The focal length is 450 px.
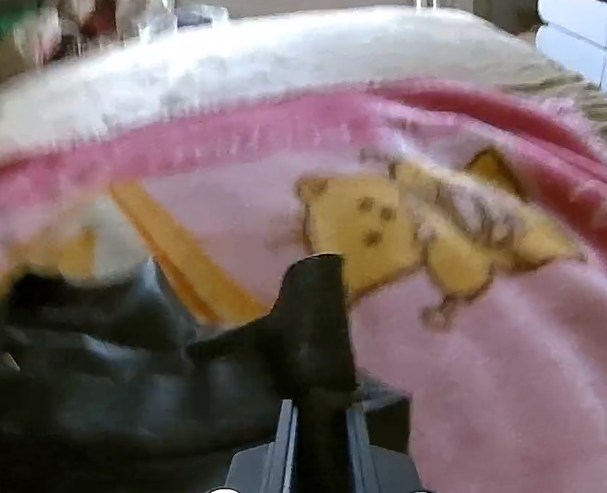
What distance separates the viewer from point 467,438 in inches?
7.01

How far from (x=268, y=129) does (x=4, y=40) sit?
5.598 feet

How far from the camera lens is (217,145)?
47.8cm

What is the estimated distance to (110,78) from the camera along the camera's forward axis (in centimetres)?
99.8

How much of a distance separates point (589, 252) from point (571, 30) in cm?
176.1

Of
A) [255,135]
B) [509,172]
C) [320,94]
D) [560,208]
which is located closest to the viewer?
[560,208]

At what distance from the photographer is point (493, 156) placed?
36.6 centimetres

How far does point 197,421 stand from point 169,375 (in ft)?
0.118

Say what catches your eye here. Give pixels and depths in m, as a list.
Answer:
- blanket [579, 409]: 0.173 m

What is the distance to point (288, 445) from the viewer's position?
9.3cm

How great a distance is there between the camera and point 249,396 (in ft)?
0.628

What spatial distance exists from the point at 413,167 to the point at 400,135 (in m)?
0.071

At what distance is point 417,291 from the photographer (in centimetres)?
25.9

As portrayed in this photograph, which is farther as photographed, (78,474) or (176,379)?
(176,379)

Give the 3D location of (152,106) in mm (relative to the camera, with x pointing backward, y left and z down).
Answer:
(-702, 255, -243)

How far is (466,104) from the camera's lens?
0.462 meters

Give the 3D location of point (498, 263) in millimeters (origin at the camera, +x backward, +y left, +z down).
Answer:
(-267, -125, 8)

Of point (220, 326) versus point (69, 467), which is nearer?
point (69, 467)
